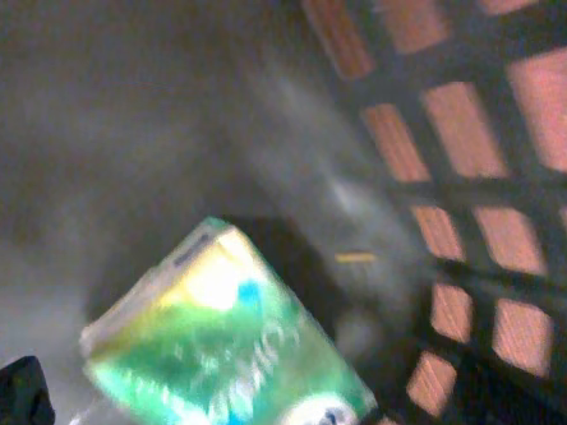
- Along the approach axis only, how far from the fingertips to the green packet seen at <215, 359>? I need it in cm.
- around 0.6 centimeters
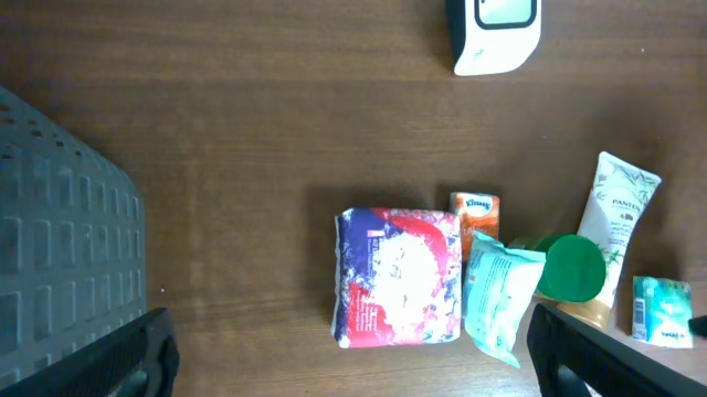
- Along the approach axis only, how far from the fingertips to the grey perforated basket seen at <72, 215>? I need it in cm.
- around 14.2 centimeters
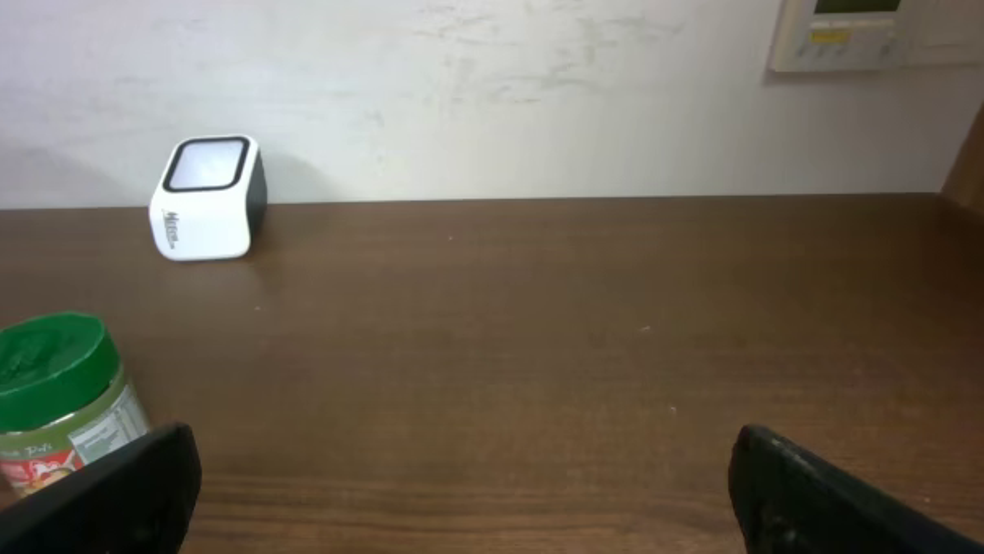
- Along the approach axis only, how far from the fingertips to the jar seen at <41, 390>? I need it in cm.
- around 12.2 centimeters
